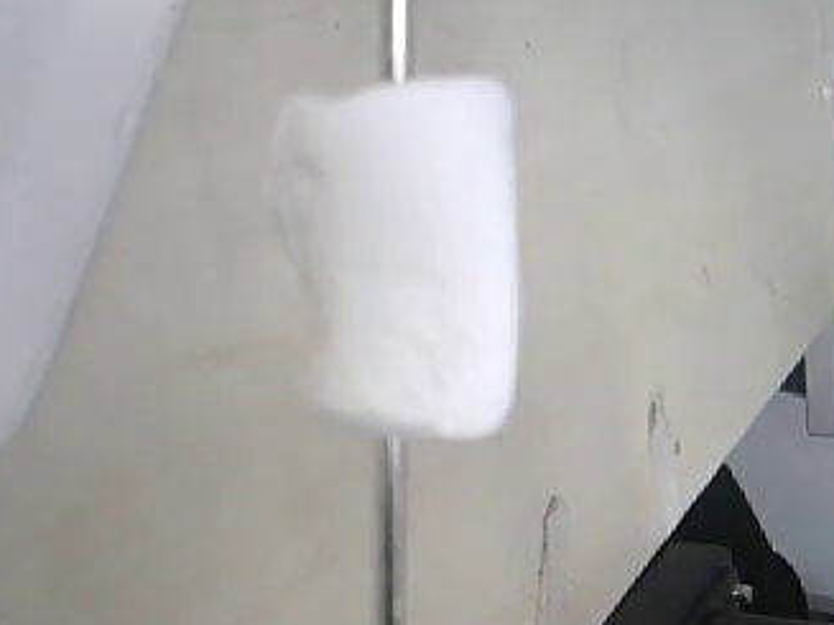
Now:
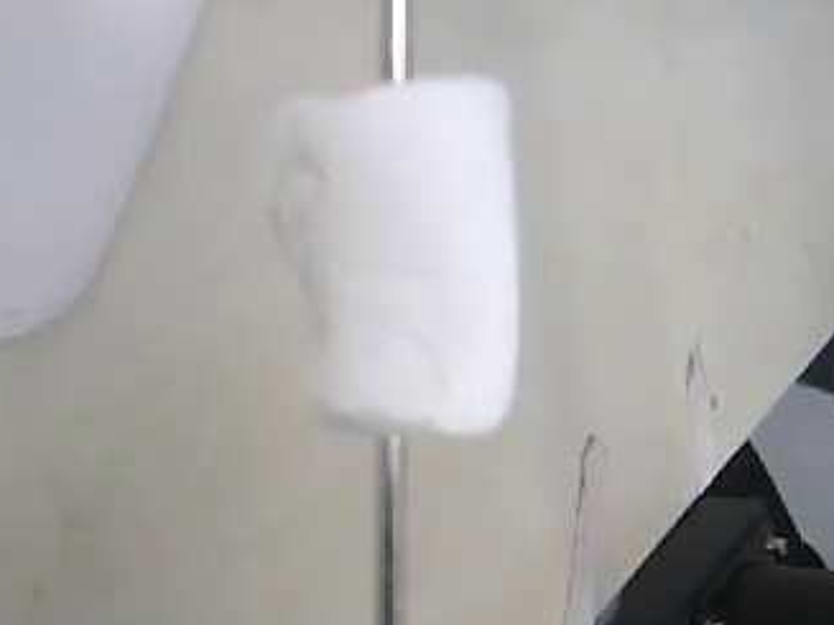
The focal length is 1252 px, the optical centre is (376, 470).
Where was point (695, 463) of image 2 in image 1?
[659, 509]
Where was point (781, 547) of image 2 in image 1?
[747, 593]
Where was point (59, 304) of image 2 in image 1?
out of view
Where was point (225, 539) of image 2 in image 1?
out of view
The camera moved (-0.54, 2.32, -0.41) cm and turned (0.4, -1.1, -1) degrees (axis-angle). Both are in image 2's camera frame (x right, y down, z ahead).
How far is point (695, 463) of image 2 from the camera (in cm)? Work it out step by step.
In image 1: (659, 509)
Lens distortion: small
Without the rotation = (659, 509) rotated by (-0.4, 1.1, 1) degrees = (684, 523)
Disparity in y = 523 − 463 = 60 px
Pixels from centre = 523 − 470 = 53 px
Depth = (focal length × move down − pixels from centre × move ahead) ÷ disparity = (1252 × 2.32 − 53 × (-0.41)) ÷ 60 = (2904.64 − (-21.73)) ÷ 60 = 2926.37 ÷ 60 = 48.8 cm
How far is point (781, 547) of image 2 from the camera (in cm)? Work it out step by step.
In image 1: (747, 593)
Lens distortion: small
Without the rotation = (747, 593) rotated by (-0.4, 1.1, 1) degrees = (771, 609)
Disparity in y = 609 − 547 = 62 px
Pixels from centre = 609 − 470 = 139 px
Depth = (focal length × move down − pixels from centre × move ahead) ÷ disparity = (1252 × 2.32 − 139 × (-0.41)) ÷ 62 = (2904.64 − (-56.99)) ÷ 62 = 2961.63 ÷ 62 = 47.8 cm
